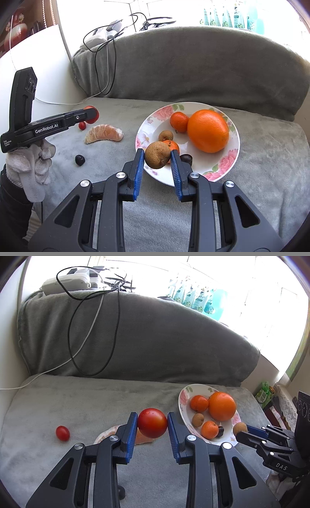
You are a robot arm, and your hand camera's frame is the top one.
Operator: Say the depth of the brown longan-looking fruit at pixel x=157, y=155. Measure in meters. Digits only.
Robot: 0.111
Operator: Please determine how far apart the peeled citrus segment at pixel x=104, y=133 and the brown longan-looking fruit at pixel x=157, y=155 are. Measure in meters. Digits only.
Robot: 0.192
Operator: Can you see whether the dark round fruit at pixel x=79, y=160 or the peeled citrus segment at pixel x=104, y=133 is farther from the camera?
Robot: peeled citrus segment
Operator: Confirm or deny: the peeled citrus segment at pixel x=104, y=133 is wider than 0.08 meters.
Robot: No.
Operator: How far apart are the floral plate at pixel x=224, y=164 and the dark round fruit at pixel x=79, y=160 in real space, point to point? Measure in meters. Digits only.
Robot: 0.276
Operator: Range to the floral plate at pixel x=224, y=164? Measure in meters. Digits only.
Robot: 0.145
